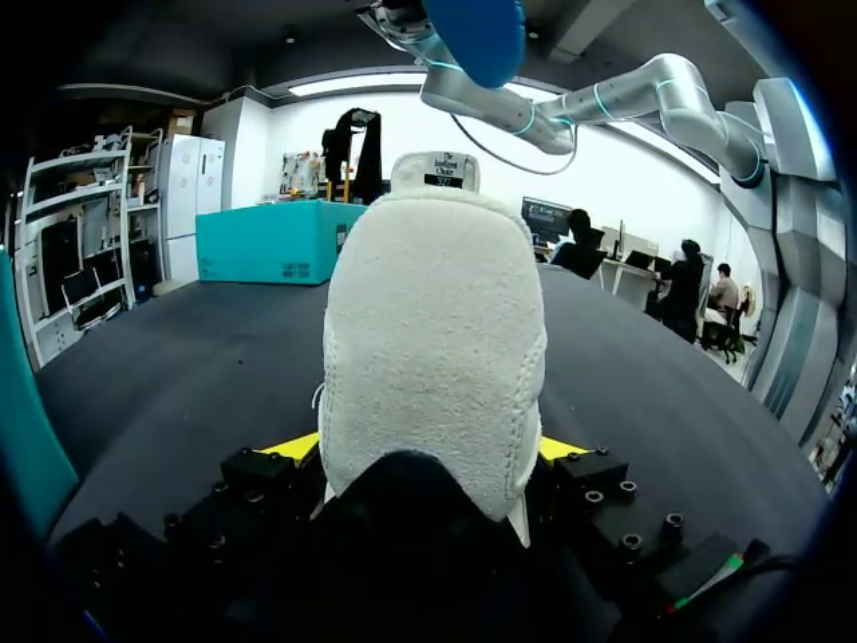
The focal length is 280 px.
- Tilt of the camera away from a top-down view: 69 degrees
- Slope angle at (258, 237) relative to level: 89 degrees
